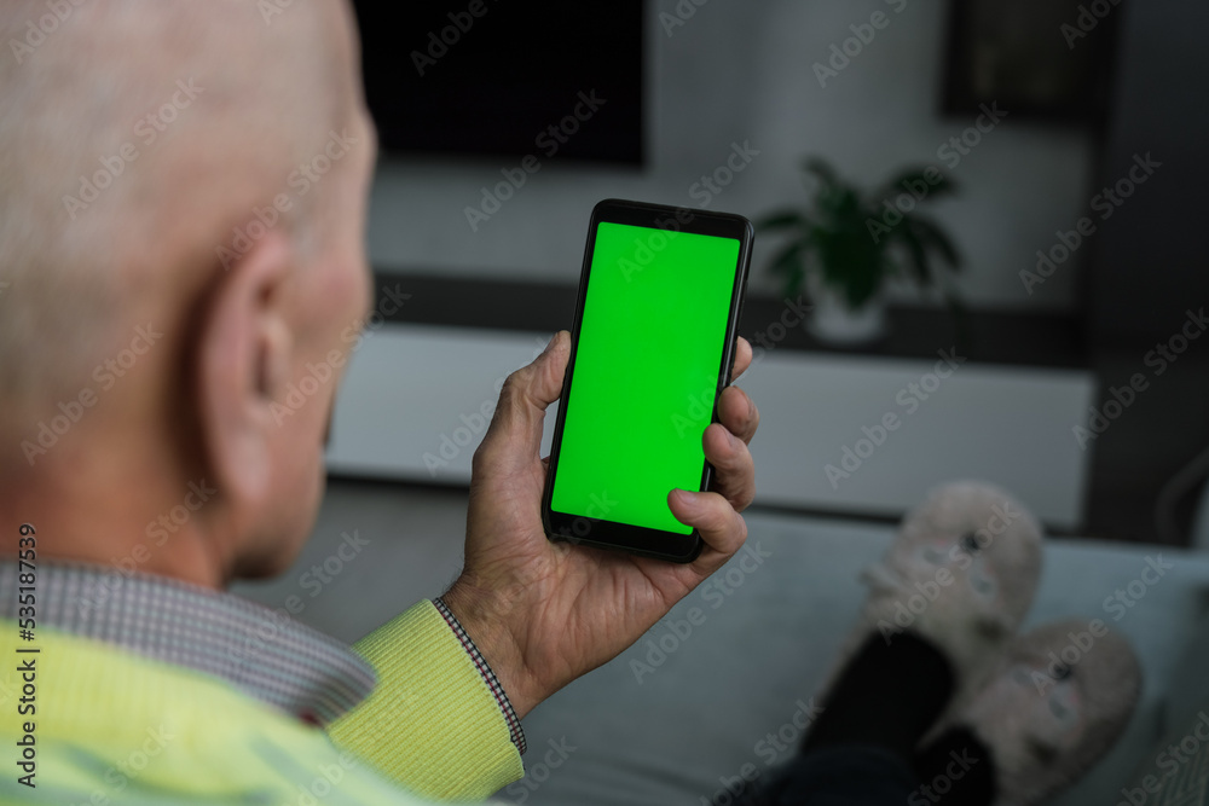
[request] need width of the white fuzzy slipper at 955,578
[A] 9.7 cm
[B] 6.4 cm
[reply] [A] 9.7 cm
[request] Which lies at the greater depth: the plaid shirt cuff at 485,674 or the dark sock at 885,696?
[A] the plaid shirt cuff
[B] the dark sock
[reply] [B] the dark sock
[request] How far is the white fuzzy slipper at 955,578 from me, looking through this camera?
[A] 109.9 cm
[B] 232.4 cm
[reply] [A] 109.9 cm
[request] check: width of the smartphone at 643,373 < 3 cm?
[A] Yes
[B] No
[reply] [B] No
